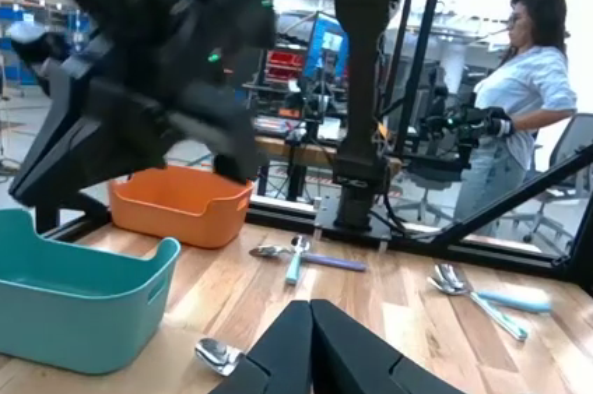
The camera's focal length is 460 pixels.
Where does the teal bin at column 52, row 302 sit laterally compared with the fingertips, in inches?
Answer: About 6.8 in left.
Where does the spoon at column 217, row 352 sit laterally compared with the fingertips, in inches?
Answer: About 2.3 in left.
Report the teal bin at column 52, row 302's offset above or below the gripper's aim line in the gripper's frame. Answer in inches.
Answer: It's 3.9 in down.
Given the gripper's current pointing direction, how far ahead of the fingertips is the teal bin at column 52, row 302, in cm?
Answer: That'd be 20.2 cm.
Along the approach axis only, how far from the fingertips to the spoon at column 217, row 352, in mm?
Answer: 236 mm along the approach axis.
